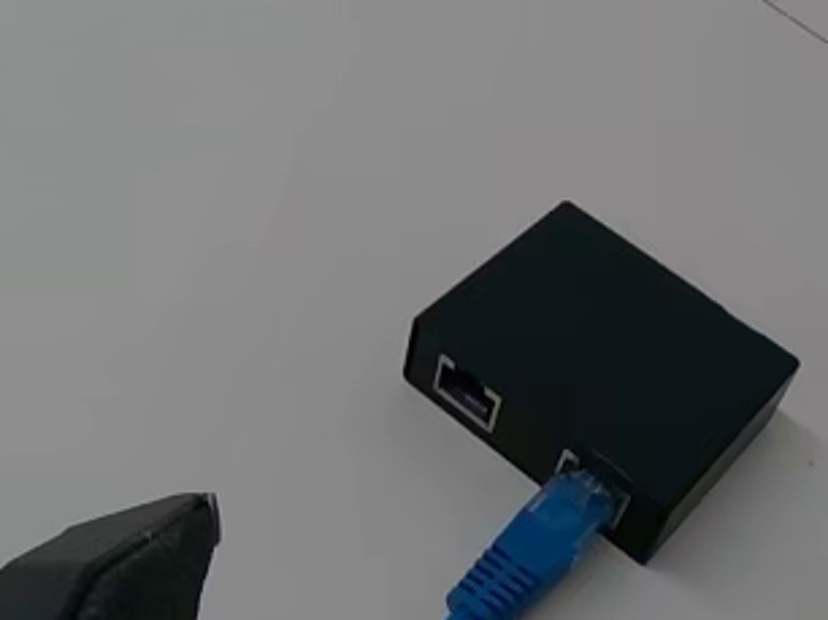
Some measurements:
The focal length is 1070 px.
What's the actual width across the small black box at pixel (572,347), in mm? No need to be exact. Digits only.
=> 56
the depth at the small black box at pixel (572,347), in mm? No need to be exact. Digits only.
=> 185
